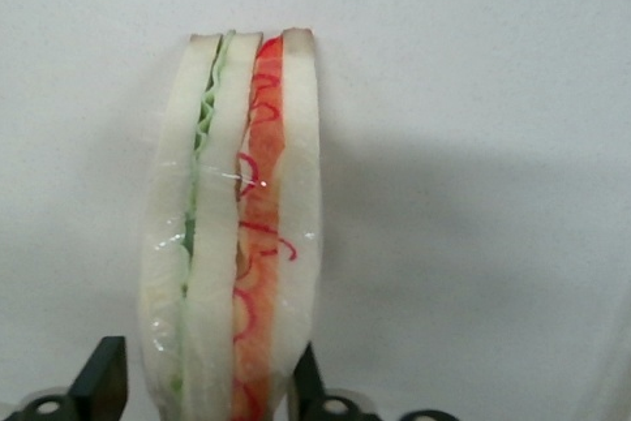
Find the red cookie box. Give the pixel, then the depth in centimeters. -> can't see any red cookie box
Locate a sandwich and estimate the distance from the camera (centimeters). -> (236, 231), 14.5 cm
